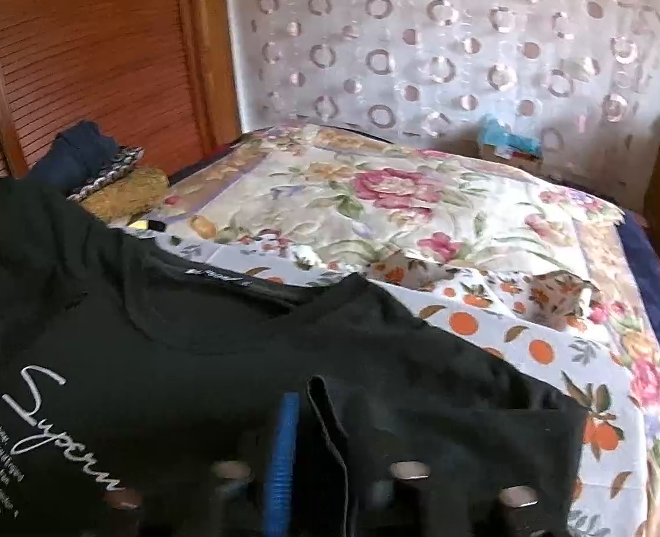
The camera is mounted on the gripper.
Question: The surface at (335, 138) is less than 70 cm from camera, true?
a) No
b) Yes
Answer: a)

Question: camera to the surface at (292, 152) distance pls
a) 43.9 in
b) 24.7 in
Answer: a)

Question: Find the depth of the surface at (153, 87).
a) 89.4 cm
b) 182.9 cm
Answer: a)

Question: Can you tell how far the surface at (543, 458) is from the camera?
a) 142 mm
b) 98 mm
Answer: a)

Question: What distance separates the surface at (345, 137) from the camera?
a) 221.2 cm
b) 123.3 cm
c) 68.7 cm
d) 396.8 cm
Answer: b)

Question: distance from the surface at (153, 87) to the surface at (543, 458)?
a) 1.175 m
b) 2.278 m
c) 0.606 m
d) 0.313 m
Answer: a)

